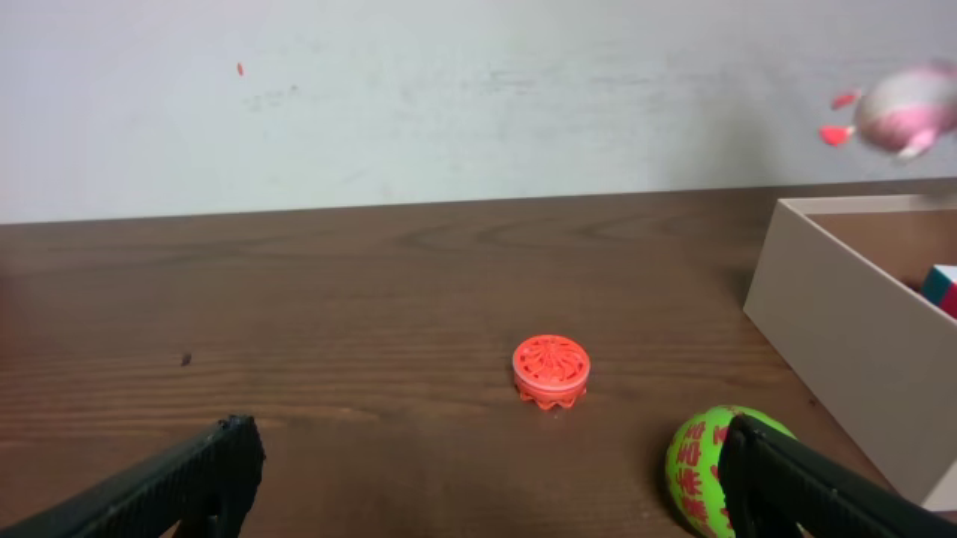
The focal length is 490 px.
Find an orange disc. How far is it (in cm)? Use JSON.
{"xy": [549, 359], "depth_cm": 33.3}
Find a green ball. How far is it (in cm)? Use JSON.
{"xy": [696, 446], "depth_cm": 23.2}
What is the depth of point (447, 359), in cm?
37.0
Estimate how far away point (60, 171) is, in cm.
56.7
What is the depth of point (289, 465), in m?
0.29
